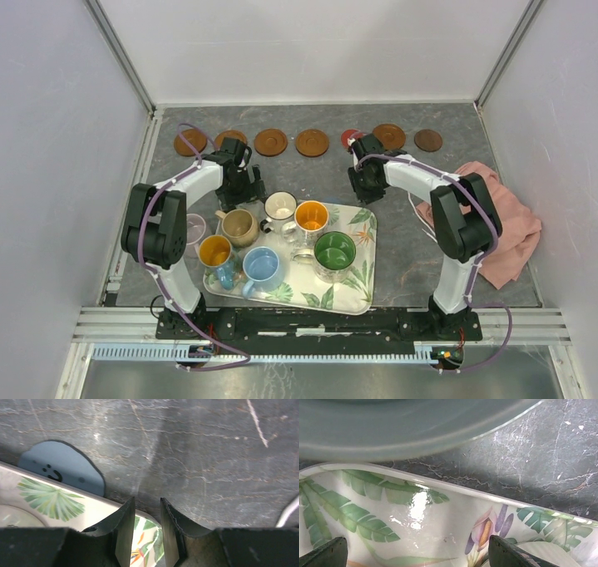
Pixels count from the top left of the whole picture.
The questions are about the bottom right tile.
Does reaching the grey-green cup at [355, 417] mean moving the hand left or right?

left

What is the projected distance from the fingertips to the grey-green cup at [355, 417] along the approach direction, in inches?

1.0 inches

